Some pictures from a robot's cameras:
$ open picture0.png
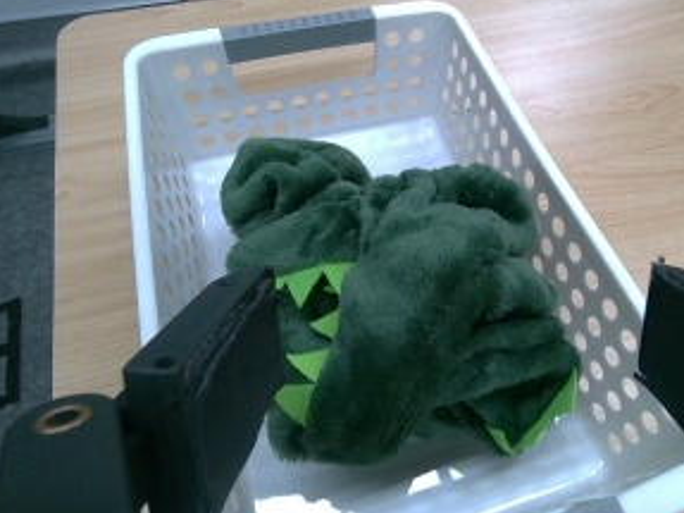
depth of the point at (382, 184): 0.220 meters
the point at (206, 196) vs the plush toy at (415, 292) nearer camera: the plush toy at (415, 292)
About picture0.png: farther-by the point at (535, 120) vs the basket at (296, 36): 0.061 meters
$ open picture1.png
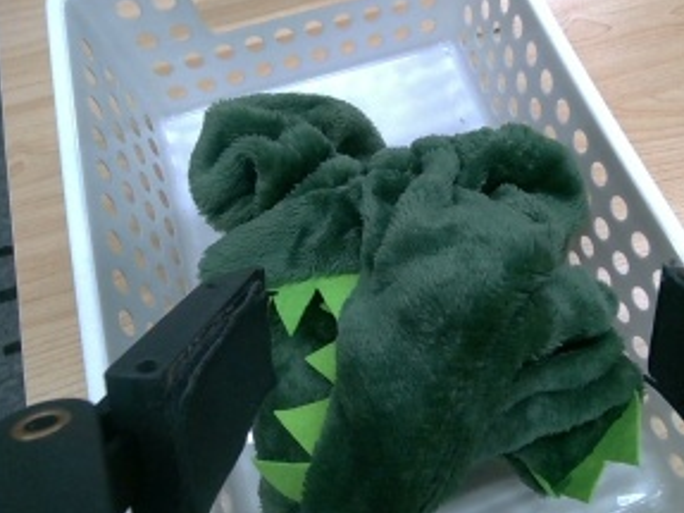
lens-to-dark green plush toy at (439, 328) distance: 0.118 meters
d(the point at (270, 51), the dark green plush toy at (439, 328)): 0.181 meters
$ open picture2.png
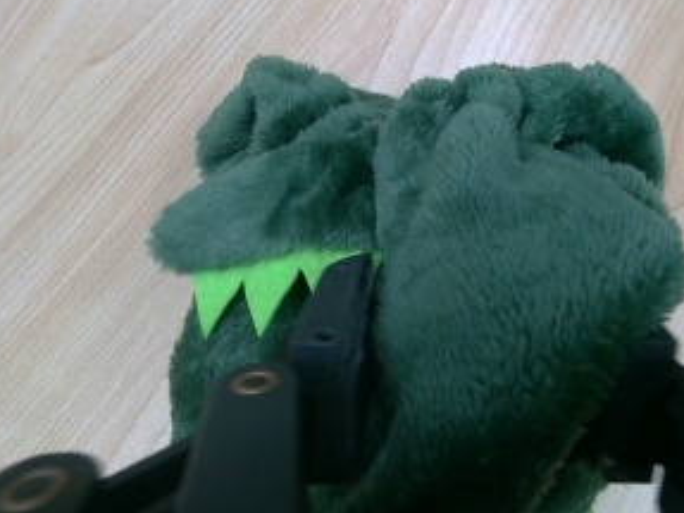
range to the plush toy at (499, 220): 0.079 meters
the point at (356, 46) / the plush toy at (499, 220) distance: 0.153 meters
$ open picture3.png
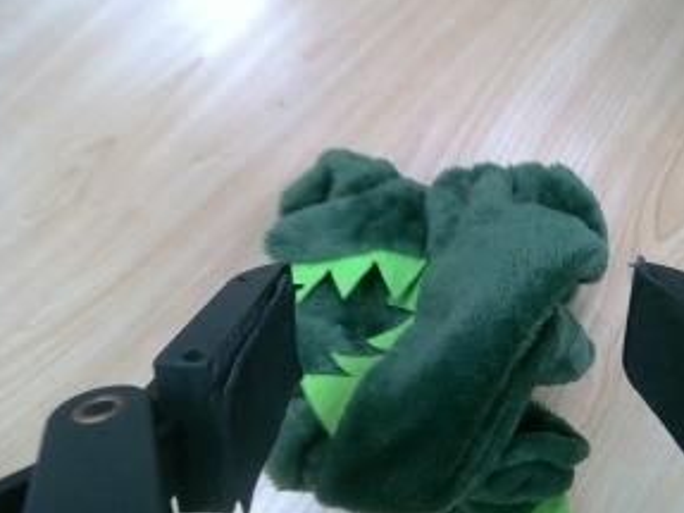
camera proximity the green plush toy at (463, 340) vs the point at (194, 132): the green plush toy at (463, 340)
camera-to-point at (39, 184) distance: 0.298 meters
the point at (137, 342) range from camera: 0.253 meters
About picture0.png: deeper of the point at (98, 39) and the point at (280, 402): the point at (98, 39)
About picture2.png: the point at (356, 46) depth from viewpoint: 0.209 meters
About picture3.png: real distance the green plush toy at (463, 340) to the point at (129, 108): 0.273 meters
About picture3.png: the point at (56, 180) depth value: 0.298 meters
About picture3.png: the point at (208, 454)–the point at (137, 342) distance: 0.198 meters
